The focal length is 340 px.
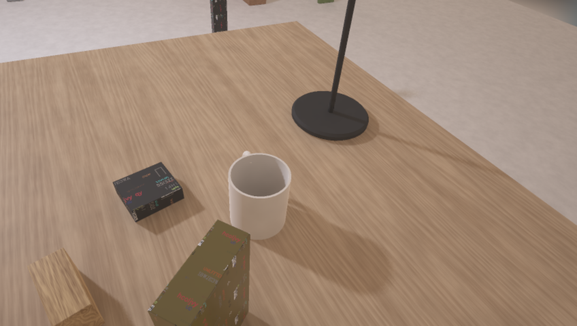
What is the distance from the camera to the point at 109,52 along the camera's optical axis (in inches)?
33.82

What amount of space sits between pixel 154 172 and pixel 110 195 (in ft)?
0.249

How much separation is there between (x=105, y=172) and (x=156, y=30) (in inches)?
89.98

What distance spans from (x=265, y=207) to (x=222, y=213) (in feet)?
0.359

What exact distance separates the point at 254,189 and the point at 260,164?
0.193 ft

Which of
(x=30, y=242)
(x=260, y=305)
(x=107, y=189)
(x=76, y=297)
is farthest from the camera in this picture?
(x=107, y=189)

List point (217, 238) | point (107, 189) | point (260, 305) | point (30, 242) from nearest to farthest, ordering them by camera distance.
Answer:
point (217, 238) < point (260, 305) < point (30, 242) < point (107, 189)

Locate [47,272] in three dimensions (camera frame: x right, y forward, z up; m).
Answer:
(-0.273, 0.384, -0.125)

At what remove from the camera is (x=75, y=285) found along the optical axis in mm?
376

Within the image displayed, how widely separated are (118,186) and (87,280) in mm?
141

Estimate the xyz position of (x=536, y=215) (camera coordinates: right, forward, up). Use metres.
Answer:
(0.431, 0.588, -0.092)

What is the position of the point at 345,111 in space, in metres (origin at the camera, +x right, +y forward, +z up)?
(0.125, 0.734, 0.113)

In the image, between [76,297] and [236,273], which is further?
[76,297]

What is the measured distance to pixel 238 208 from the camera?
0.464m

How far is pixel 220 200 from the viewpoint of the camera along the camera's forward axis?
54.9 cm

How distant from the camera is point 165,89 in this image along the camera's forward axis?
76.3cm

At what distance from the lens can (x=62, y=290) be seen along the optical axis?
37.1 centimetres

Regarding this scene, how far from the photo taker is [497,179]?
2.118ft

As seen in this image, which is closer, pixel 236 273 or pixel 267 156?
pixel 236 273

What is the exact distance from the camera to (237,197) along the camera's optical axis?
1.474 ft

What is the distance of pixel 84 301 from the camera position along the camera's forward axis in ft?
1.195

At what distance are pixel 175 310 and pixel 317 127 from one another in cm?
48.9
